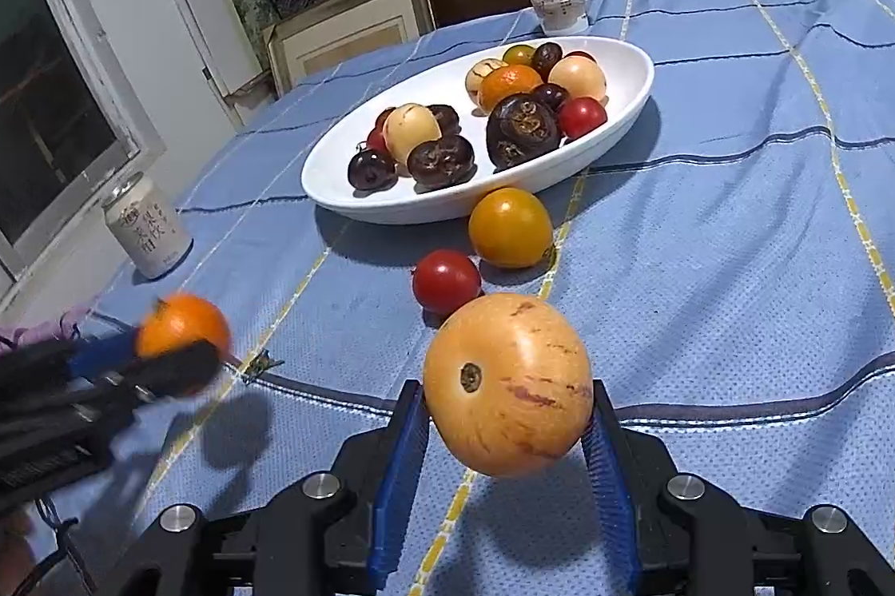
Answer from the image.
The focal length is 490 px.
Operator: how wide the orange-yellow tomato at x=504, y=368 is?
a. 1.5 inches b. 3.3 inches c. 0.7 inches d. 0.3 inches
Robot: a
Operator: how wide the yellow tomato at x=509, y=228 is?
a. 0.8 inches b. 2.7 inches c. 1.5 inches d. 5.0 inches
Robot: c
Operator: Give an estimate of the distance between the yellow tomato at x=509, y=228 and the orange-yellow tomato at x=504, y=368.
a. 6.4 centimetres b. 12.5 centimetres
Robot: b
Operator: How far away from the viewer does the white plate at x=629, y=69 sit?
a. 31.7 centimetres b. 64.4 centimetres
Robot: a
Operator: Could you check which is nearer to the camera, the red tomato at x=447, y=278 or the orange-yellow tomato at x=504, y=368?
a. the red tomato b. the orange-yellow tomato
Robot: b
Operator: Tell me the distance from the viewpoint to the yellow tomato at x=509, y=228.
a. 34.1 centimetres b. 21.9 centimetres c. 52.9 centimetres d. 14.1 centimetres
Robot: b
